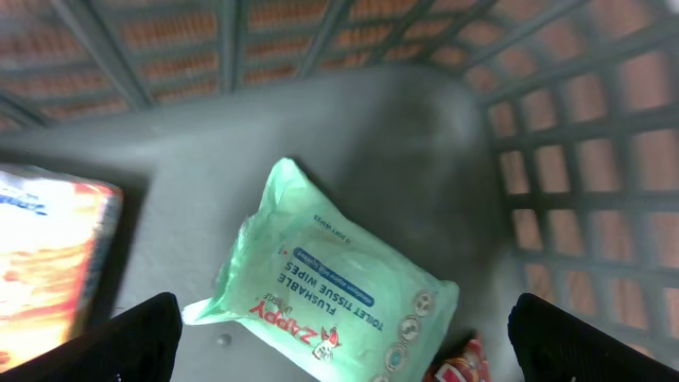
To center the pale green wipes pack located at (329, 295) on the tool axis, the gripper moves 0.5 cm to the left and 4.0 cm down.
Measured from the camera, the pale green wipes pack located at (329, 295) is 15.8 cm away.
